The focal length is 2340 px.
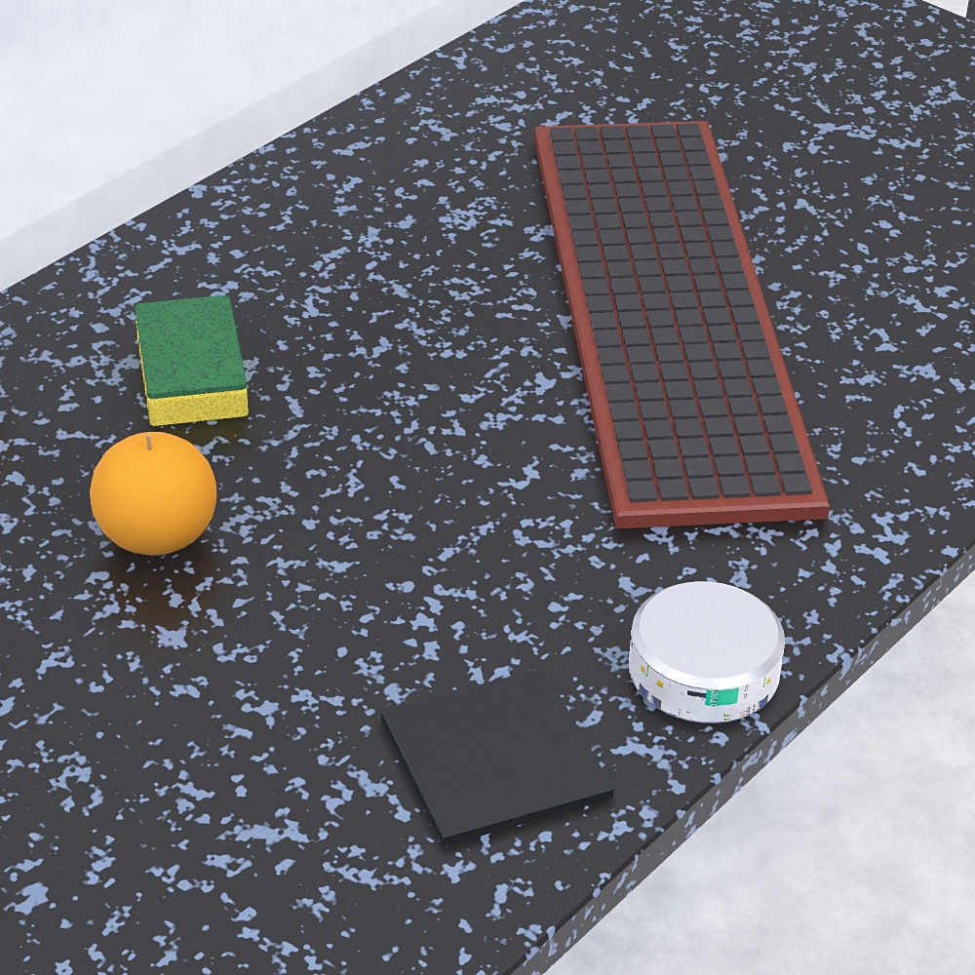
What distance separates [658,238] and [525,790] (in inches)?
20.06

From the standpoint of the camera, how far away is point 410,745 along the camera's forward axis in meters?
1.264

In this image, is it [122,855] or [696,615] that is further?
[696,615]

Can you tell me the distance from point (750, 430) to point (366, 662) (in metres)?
0.302

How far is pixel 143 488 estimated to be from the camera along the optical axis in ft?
4.387

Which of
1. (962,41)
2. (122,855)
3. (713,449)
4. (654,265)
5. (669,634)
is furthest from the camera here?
(962,41)

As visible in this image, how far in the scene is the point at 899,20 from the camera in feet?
6.183

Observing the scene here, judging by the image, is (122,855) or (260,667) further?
(260,667)

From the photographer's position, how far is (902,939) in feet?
7.246

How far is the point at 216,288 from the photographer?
5.204ft

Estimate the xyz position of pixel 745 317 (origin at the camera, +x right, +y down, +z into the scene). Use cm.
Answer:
(17.1, -11.3, 154.8)

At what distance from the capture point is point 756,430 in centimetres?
145.9

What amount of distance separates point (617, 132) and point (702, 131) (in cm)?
6.4

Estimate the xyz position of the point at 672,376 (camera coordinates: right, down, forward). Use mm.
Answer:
(118, -71, 1497)

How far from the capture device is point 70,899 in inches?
46.73

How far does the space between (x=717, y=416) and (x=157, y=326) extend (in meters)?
0.363

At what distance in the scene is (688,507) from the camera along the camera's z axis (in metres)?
1.406

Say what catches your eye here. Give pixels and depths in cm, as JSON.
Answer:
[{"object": "can", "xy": [706, 651], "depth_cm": 128.4}]
